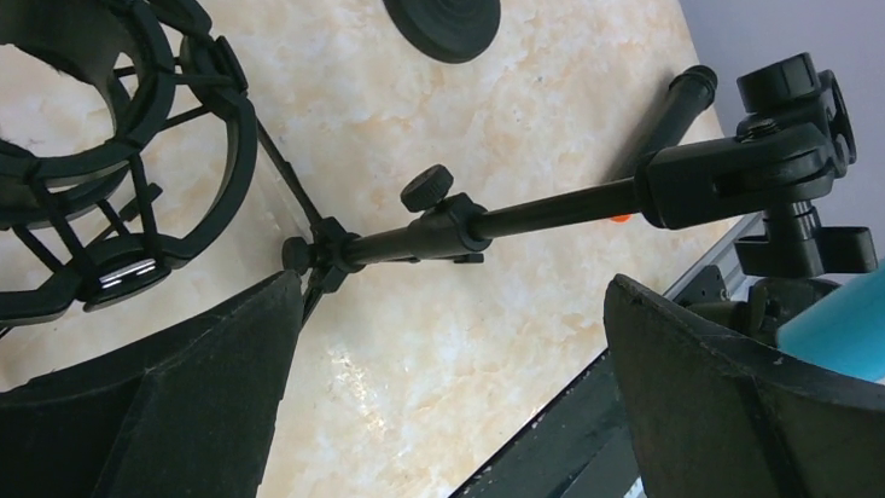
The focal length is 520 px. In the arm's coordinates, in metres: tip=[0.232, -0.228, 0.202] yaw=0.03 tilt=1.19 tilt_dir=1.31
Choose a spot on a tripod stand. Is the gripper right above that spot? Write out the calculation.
Tripod stand: at (768, 168)
Spot straight below the gripper: (255, 313)
Offset right in the picture ≈ 0.034 m
Offset up in the picture ≈ 0.022 m
Picture right, in the arm's axes = (cos(yaw), sin(yaw)) = (cos(0.03), sin(0.03)) = (1.000, 0.030)
Picture up, in the arm's axes = (-sin(yaw), cos(yaw)) = (-0.030, 1.000)
Move = offset right × picture right + offset up × picture up = 0.034 × (1.000, 0.030) + 0.022 × (-0.030, 1.000) = (0.033, 0.023) m
Target = tip + move = (0.232, -0.228) + (0.033, 0.023) = (0.265, -0.205) m
Length of the move = √(0.033² + 0.023²) = 0.040 m
Lined up (within 0.02 m)? 0.040 ≥ 0.02, so no
